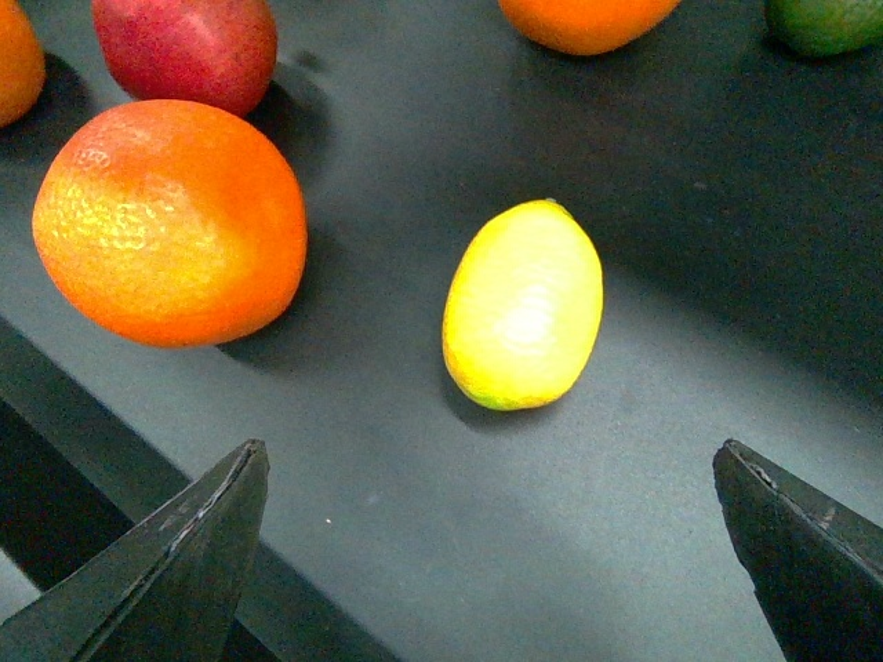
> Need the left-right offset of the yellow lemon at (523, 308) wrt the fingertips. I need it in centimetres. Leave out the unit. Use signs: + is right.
1.9
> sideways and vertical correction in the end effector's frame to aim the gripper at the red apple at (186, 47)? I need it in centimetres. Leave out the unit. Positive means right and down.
-11.7, -6.1
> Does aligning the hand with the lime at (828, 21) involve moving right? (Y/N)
Y
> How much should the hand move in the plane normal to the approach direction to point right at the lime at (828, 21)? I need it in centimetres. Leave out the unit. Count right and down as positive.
15.6, -7.0
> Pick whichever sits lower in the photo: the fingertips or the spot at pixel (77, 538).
the spot at pixel (77, 538)
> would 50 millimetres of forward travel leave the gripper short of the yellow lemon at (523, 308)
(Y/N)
Y
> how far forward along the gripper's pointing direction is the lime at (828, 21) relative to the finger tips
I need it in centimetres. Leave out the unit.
19.3
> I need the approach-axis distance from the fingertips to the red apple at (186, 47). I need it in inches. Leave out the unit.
7.4
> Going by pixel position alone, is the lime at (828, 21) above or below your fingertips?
above
